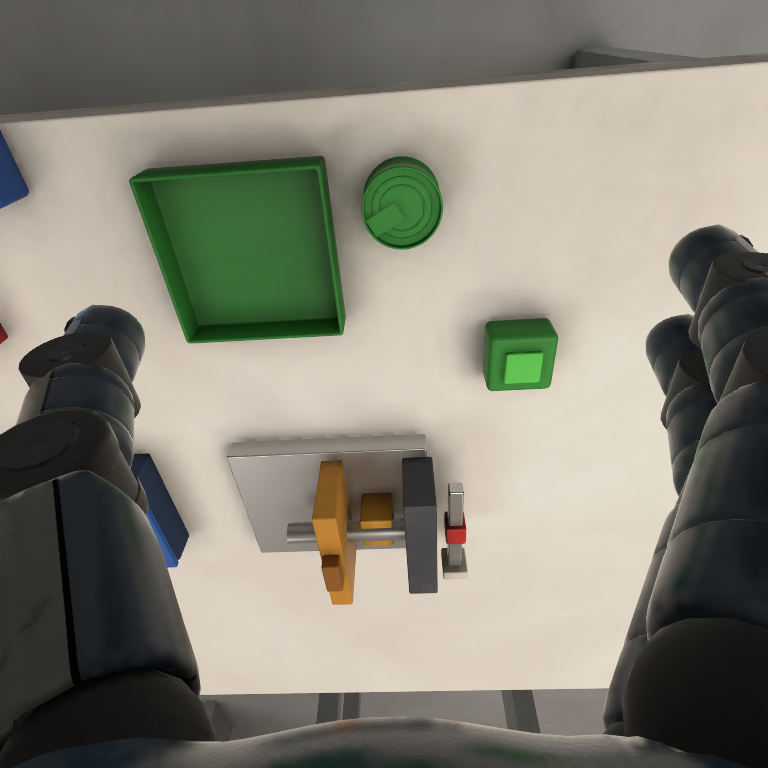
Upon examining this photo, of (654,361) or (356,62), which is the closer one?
(654,361)

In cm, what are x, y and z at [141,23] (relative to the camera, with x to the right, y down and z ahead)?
(-45.0, -66.9, 91.4)

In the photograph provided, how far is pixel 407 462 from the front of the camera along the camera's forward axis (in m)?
0.480

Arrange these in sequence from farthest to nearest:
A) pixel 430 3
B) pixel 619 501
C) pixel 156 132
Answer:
pixel 430 3, pixel 619 501, pixel 156 132

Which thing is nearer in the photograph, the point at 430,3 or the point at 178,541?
the point at 178,541

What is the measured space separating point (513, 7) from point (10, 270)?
0.939 m

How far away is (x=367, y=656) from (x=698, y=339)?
0.814m

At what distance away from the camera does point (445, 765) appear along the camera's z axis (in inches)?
1.26

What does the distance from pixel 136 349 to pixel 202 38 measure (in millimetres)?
1065

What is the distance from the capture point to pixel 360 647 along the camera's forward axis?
76.2cm

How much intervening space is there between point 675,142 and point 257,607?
2.333 feet

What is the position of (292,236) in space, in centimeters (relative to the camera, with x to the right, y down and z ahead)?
(-7.0, -11.3, 37.6)

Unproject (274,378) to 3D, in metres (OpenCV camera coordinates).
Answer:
(-0.102, -0.005, 0.459)

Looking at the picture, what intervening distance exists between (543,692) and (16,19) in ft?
10.520

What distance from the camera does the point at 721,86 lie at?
0.317 metres

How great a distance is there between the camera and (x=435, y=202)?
1.099 feet

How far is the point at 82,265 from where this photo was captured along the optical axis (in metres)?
0.395

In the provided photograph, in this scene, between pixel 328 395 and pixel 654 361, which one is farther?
pixel 328 395

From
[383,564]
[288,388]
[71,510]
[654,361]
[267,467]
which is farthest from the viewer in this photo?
[383,564]

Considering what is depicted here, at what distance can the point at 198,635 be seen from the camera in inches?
29.40

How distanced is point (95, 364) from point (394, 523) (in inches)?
16.67

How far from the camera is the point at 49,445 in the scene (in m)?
0.079

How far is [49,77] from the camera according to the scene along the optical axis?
0.967m
